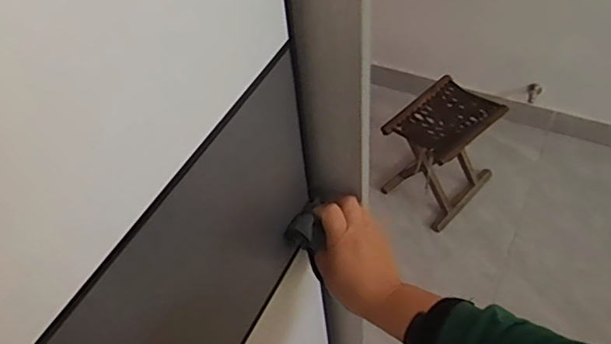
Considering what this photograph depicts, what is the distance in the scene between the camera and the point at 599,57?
1.45 m

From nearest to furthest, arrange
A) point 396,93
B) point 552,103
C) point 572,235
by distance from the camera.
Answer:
point 572,235 → point 552,103 → point 396,93

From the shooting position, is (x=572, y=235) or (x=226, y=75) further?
(x=572, y=235)

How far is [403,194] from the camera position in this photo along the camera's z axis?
168.3cm

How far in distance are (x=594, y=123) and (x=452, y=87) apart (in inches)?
20.84

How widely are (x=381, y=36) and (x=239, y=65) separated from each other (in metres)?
1.43

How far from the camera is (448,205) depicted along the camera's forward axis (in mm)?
1587

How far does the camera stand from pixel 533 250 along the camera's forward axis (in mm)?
1491

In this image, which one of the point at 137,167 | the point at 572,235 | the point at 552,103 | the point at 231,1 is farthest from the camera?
the point at 552,103

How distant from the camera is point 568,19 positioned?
4.497 feet

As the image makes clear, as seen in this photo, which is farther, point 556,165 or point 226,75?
point 556,165

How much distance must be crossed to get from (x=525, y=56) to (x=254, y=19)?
4.312 feet

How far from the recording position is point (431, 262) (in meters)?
1.51

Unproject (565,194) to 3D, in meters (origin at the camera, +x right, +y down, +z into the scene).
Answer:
(0.771, 0.068, 1.595)

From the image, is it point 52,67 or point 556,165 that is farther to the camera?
point 556,165

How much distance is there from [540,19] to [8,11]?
1.33m

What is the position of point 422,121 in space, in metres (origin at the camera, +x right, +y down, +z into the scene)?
(0.319, -0.137, 1.467)

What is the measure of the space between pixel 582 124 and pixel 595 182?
21.2 centimetres

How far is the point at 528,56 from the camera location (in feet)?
5.24

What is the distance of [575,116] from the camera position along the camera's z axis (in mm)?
1710

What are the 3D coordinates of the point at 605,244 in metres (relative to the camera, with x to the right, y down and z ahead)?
(0.836, 0.203, 1.501)

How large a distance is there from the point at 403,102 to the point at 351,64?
1.56 m

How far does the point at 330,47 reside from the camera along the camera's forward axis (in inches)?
17.53
